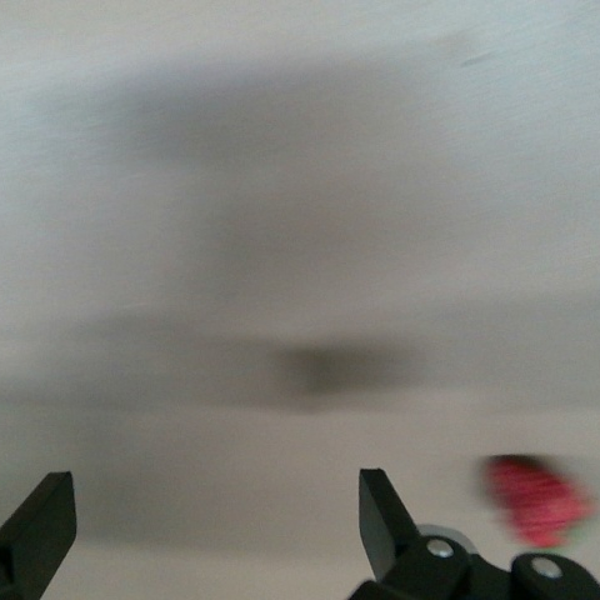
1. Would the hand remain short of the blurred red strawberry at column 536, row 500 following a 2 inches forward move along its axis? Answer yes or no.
no
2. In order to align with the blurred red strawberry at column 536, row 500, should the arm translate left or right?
right
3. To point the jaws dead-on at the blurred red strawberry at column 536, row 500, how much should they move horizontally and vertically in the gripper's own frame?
5.0 inches right, then 0.9 inches down
